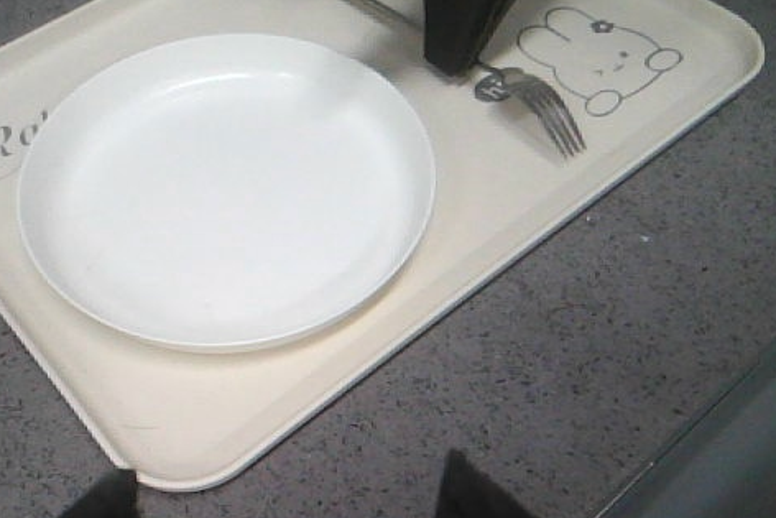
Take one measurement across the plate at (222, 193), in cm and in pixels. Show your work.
True size ~ 18.3 cm
Edge pixels: (18, 193), (433, 193)
Apparent size = 433 - 18 = 415 px
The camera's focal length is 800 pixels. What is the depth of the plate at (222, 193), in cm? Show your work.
Distance = focal length * true size / apparent size = 800 * 18.3 / 415 = 35.3 cm
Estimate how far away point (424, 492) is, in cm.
29.4
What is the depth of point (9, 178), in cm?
38.5
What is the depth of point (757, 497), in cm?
28.8
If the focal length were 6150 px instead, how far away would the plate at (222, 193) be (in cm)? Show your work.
Distance = focal length * true size / apparent size = 6150 * 18.3 / 415 = 271.2 cm
